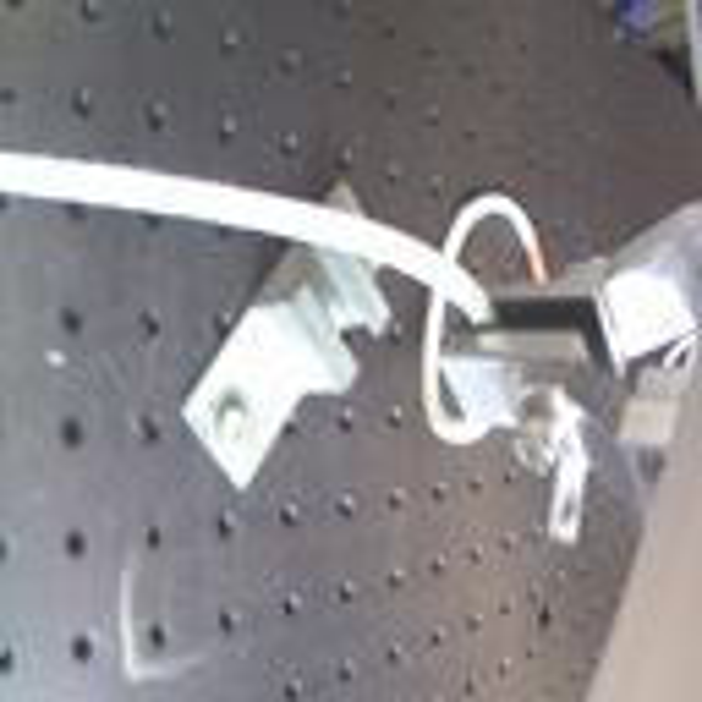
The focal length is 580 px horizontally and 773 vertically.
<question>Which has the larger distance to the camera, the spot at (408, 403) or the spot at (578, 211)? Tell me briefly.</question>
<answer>The spot at (578, 211).</answer>
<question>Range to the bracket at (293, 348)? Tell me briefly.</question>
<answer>Somewhere near 18.6 centimetres.</answer>
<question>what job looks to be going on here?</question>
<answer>It looks like cable routing or handling around a fixture, though the photo alone doesn't confirm it.</answer>
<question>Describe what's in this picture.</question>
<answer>A dark surface with a grid of holes has a bent metal bracket fixed to it, with a thick white cable passing over it toward a metal assembly on the right.</answer>
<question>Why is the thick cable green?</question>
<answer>It isn't green, it's white.</answer>
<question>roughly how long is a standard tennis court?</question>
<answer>A standard tennis court is about 23.8 metres (78 feet) long.</answer>
